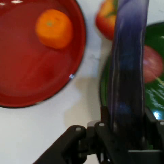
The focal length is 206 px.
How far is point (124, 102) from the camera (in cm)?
15.9
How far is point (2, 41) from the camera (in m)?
0.42
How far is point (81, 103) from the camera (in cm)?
38.2
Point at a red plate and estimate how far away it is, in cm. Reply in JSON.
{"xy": [8, 78], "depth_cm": 40.2}
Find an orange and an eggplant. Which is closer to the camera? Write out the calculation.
Orange: at (53, 28), depth ≈ 35.1 cm
Eggplant: at (128, 68), depth ≈ 16.4 cm
Compare the depths: 16.4 < 35.1
Closer: eggplant
